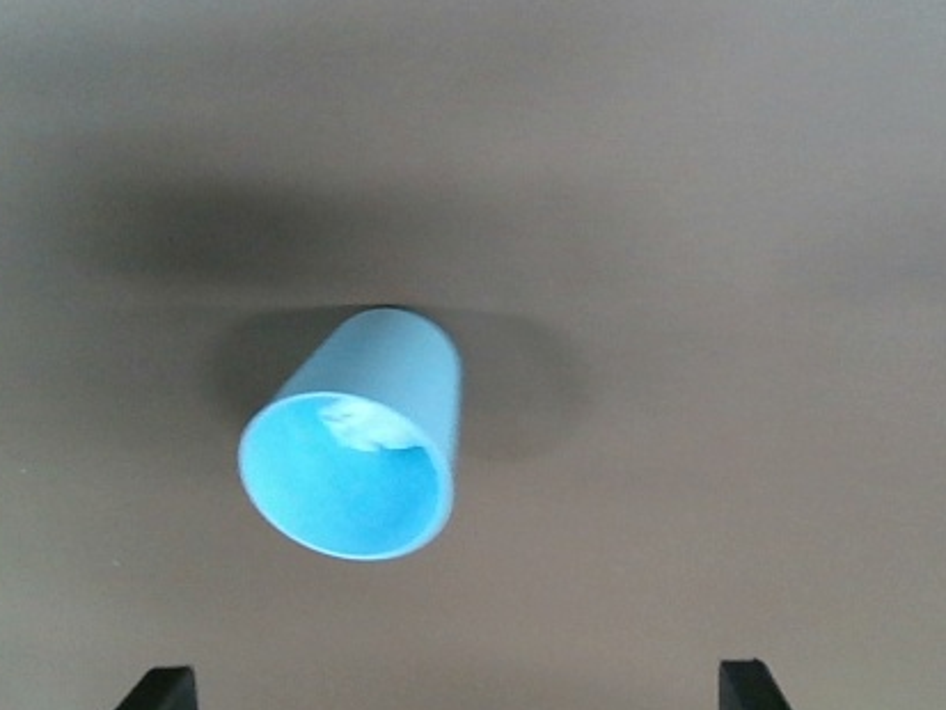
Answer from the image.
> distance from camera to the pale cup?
The pale cup sits about 36.4 cm away.
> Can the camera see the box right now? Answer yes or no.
no
